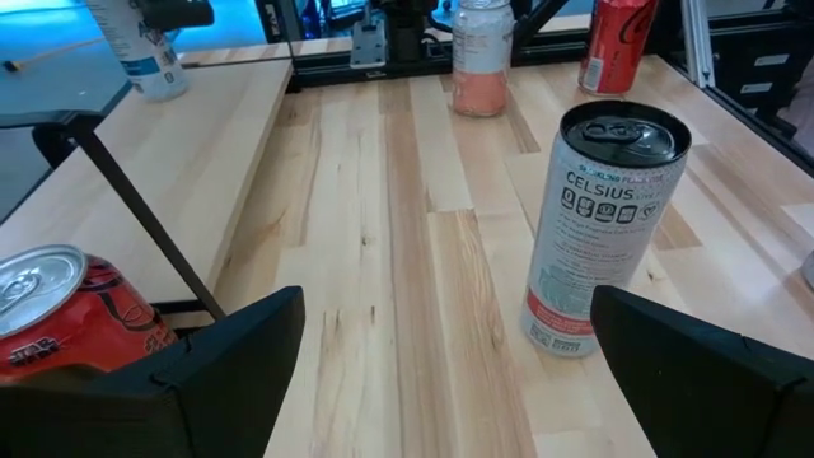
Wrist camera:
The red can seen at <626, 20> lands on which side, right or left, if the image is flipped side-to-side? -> left
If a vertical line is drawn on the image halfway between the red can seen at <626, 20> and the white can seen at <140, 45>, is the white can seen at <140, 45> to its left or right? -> left
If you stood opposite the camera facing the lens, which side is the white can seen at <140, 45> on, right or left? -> right
